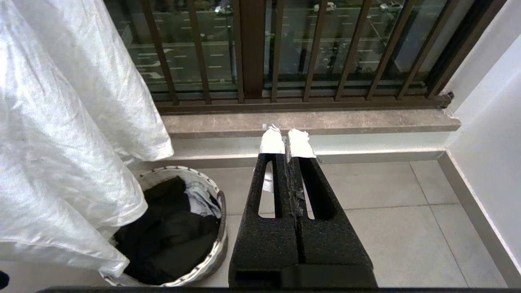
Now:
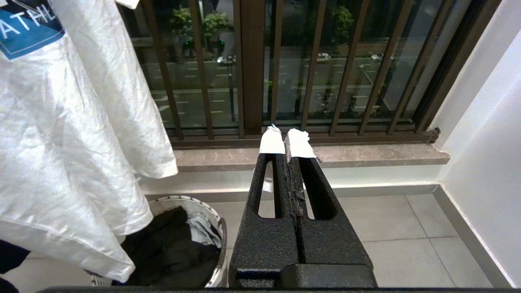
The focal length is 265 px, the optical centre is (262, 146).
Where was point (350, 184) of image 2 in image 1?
[353, 150]
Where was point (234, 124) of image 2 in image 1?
[232, 86]
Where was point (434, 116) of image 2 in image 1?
[449, 79]
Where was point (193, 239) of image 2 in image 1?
[192, 210]
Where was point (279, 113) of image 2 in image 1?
[281, 74]
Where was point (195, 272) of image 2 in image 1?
[194, 244]
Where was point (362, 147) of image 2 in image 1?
[369, 113]
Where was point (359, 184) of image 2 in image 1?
[363, 151]
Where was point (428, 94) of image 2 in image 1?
[446, 55]
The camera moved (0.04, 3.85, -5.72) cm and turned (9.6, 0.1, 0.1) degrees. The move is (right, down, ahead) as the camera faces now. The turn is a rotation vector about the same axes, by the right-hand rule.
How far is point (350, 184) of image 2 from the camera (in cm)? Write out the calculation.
In image 1: (353, 150)
Lens distortion: small
Without the rotation = (353, 150) rotated by (-9.6, -0.1, -0.1) degrees = (354, 195)
Parallax in y = 195 − 184 = 11 px
Pixels from centre = 195 − 146 = 49 px
Depth = (focal length × move down − pixels from centre × move ahead) / parallax = (265 × 3.85 − 49 × (-5.72)) / 11 = (1020.25 − (-280.28)) / 11 = 1300.53 / 11 = 118.2 cm
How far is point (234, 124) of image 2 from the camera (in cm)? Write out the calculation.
In image 1: (232, 86)
Lens distortion: small
Without the rotation = (232, 86) rotated by (-9.6, -0.1, -0.1) degrees = (232, 131)
Parallax in y = 131 − 124 = 7 px, too small to triangulate
Estimated depth ≈ 111.4 cm
